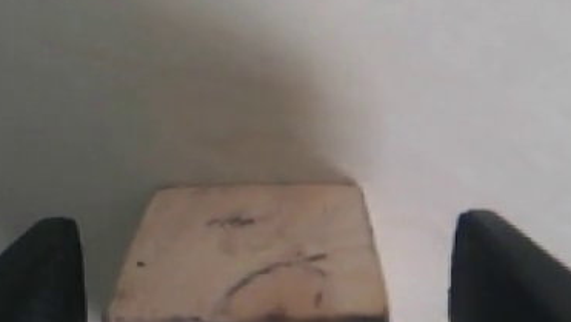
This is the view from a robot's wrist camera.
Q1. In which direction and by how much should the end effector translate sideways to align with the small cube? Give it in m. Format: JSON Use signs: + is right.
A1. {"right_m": -0.003}

